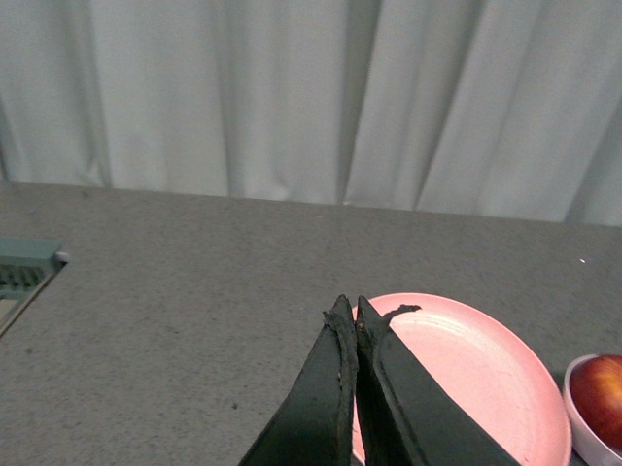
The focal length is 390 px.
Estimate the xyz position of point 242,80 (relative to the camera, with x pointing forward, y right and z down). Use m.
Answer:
(0.571, -0.100, -0.235)

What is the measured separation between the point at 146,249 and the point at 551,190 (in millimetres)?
665

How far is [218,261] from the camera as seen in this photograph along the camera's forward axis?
53.6 cm

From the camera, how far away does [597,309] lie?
0.512 metres

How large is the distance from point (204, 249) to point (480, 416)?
398 millimetres

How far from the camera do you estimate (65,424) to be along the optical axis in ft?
1.119

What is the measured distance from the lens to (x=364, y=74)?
568mm

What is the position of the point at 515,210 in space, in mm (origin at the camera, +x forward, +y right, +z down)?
(683, 364, -51)

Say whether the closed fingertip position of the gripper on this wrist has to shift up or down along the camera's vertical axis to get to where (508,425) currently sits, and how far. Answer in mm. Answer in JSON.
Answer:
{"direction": "down", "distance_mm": 156}

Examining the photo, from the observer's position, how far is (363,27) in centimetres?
53.4

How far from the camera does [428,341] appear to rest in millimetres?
432

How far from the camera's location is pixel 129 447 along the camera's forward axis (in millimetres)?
328

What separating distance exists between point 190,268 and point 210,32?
0.328 meters

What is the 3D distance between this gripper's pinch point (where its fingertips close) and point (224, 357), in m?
0.339

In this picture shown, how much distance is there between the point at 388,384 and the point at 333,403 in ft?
0.037

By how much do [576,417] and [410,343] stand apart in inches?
6.22

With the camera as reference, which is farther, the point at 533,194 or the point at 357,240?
the point at 533,194

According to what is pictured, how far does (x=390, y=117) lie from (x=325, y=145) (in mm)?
108

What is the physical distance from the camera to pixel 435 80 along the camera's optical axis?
0.565m

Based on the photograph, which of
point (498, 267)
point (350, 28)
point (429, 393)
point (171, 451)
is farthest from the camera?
point (498, 267)

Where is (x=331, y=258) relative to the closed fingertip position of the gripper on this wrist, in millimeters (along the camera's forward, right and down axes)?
(456, 20, 10)

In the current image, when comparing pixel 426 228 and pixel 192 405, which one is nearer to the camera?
pixel 192 405

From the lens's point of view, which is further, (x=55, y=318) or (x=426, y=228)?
(x=426, y=228)

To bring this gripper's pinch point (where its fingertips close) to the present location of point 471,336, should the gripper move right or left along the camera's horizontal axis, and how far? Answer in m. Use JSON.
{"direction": "right", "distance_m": 0.173}

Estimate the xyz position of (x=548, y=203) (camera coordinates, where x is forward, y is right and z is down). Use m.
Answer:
(0.676, 0.418, -0.063)

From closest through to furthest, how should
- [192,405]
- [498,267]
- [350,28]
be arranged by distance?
[192,405], [350,28], [498,267]

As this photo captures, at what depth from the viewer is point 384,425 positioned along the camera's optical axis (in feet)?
0.234
